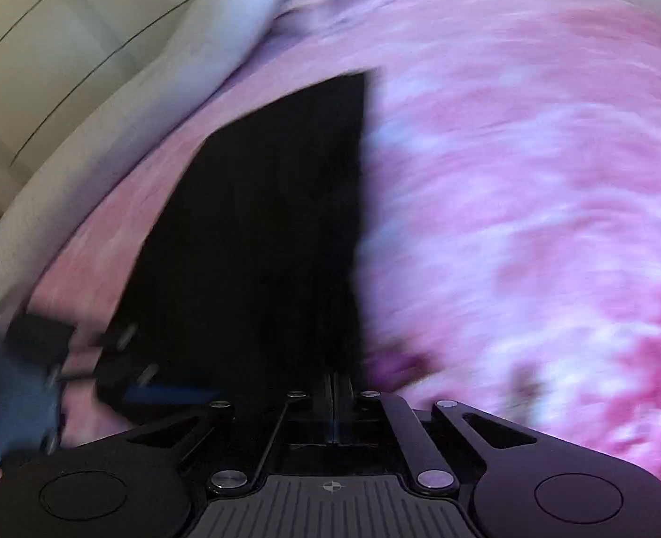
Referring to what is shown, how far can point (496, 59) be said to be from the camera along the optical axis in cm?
36.2

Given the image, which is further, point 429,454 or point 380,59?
point 380,59

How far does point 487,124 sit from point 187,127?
1.770 ft

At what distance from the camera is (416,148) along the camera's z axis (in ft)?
1.044

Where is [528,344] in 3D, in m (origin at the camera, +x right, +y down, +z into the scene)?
(0.124, 0.045, 0.193)

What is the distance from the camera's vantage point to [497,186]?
259mm

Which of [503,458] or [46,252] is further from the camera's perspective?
[46,252]

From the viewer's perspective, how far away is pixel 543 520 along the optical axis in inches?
1.52

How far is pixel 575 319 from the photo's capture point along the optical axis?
0.611ft

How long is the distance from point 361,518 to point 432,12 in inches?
29.26

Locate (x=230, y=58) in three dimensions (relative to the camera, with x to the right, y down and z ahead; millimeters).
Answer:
(-207, -447, 626)

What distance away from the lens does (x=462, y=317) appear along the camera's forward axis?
0.221m

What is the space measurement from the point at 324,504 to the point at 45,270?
78.4 cm

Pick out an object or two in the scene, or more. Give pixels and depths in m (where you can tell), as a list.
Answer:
- white pillow (135, 108): 0.574 m
- garment (263, 227)

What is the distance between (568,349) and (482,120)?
233mm

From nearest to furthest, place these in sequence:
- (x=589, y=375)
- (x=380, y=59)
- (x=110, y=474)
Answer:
1. (x=110, y=474)
2. (x=589, y=375)
3. (x=380, y=59)

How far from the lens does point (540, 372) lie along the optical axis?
181mm

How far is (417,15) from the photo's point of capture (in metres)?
0.536
